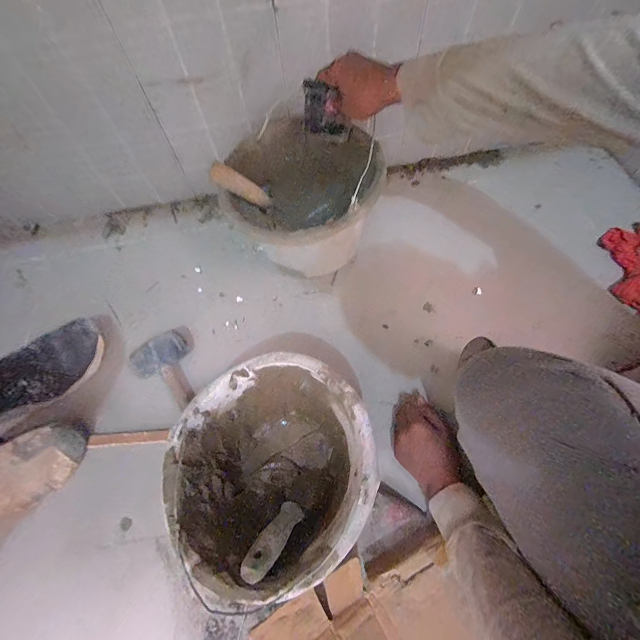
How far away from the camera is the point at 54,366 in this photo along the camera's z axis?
592 mm

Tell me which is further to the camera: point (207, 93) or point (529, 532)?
point (207, 93)

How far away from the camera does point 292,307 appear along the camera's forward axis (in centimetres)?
66.8

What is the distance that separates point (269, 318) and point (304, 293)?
8.9 centimetres

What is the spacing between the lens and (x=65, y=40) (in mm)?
524

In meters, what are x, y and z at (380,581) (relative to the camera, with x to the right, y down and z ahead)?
(0.082, 0.353, 0.447)

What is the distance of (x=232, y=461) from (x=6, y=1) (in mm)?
733

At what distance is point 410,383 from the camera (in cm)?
59.7

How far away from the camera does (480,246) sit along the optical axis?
28.16 inches

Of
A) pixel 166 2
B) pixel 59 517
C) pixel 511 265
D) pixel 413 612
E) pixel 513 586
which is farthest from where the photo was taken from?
pixel 59 517

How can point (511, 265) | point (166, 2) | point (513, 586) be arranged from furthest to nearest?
point (511, 265), point (166, 2), point (513, 586)

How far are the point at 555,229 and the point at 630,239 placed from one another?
0.13 meters

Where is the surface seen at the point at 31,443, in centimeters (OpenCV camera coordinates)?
(-42.6, 18.2, 48.9)

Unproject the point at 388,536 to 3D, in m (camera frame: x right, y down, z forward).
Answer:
(0.099, 0.311, 0.475)

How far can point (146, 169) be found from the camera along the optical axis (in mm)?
733

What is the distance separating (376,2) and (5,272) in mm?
950

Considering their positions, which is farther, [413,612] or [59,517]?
[59,517]

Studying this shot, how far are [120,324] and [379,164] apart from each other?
0.57 meters

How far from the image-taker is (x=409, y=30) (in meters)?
0.58

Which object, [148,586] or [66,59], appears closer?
[66,59]

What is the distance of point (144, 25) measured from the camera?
524 mm

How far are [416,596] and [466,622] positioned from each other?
0.07 meters

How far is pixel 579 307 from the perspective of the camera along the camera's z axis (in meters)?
0.62
